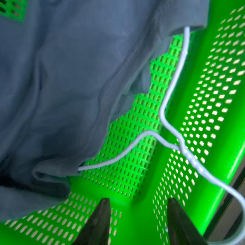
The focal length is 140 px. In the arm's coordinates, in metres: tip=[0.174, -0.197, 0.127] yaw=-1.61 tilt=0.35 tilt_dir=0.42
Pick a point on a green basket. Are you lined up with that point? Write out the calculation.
Green basket: pixel (209, 106)
Where the gripper would land: (150, 149)
Gap right in the picture ≈ 0.061 m
Gap up in the picture ≈ 0.060 m
Picture right, in the arm's axes = (cos(yaw), sin(yaw)) = (cos(-1.61), sin(-1.61)) = (-0.039, -0.999)
Picture up, in the arm's axes = (-sin(yaw), cos(yaw)) = (0.999, -0.039)
Move = gap right × picture right + gap up × picture up = 0.061 × (-0.039, -0.999) + 0.060 × (0.999, -0.039) = (0.058, -0.063) m
New position = tip + move = (0.174, -0.197) + (0.058, -0.063) = (0.232, -0.260) m
Length of the move = √(0.058² + (-0.063)²) = 0.086 m
Lined up (within 0.02 m)? 0.086 ≥ 0.02, so no
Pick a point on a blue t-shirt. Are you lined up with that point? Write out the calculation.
Blue t-shirt: pixel (29, 95)
Where the gripper would land: (150, 149)
Gap right in the picture ≈ -0.114 m
Gap up in the picture ≈ 0.071 m
Picture right, in the arm's axes = (cos(yaw), sin(yaw)) = (cos(-1.61), sin(-1.61)) = (-0.039, -0.999)
Picture up, in the arm's axes = (-sin(yaw), cos(yaw)) = (0.999, -0.039)
Move = gap right × picture right + gap up × picture up = -0.114 × (-0.039, -0.999) + 0.071 × (0.999, -0.039) = (0.075, 0.111) m
New position = tip + move = (0.174, -0.197) + (0.075, 0.111) = (0.249, -0.086) m
Length of the move = √(0.075² + 0.111²) = 0.134 m
Lined up (within 0.02 m)? 0.134 ≥ 0.02, so no
